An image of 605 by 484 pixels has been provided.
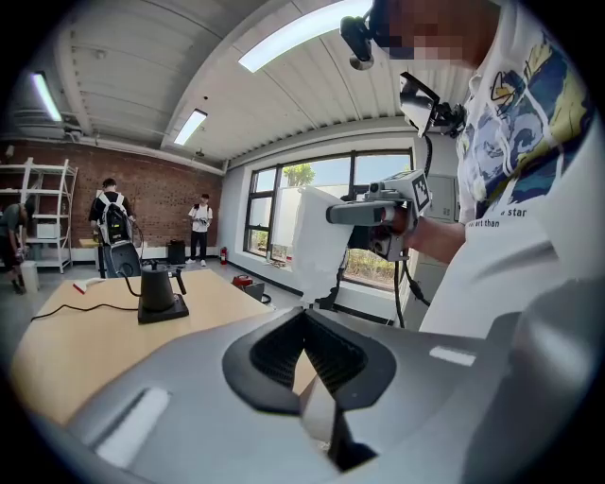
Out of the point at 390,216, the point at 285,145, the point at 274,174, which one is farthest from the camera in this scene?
the point at 274,174

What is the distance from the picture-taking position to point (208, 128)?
1.988 metres

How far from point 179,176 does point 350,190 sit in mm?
3991

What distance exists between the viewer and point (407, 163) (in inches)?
68.22

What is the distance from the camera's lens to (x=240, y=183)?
11.014 feet

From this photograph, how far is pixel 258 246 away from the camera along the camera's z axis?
3426 millimetres

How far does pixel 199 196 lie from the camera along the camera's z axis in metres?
3.333

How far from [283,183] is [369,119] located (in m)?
2.059

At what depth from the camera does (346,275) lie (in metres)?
2.297

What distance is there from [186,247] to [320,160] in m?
3.897

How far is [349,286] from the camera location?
2056 mm

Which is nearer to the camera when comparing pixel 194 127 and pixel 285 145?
pixel 194 127

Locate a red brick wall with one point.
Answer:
[156, 204]

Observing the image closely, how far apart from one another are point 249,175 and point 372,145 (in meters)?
2.949

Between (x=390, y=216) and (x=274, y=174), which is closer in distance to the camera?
(x=390, y=216)

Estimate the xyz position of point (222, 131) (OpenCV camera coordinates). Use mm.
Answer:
(-1535, -2111, 2177)

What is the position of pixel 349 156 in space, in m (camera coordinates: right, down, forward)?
(0.827, -1.446, 2.194)

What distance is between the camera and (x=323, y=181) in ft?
8.204
